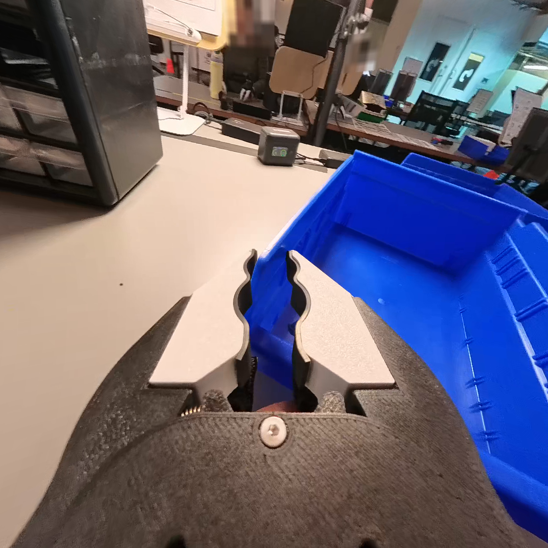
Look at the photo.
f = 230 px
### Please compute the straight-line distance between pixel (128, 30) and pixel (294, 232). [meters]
approximately 0.296 m

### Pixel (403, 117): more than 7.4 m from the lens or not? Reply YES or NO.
NO

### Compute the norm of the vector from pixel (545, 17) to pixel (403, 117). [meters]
approximately 4.675 m

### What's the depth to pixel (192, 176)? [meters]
approximately 0.381 m

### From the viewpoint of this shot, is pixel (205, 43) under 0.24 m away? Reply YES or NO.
NO

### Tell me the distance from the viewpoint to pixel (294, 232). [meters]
approximately 0.166 m

